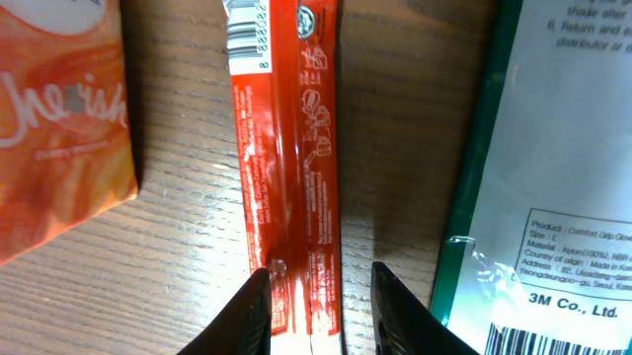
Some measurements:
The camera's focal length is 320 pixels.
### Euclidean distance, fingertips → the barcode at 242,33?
roughly 2.9 inches

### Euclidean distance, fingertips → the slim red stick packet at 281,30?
roughly 2.9 inches

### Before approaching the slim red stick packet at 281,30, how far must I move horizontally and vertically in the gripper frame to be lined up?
left 0.3 inches, up 2.8 inches

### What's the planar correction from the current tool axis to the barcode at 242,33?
left 0.7 inches, up 2.8 inches

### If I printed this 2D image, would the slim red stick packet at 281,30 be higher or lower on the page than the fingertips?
higher

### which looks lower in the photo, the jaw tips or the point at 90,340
the point at 90,340

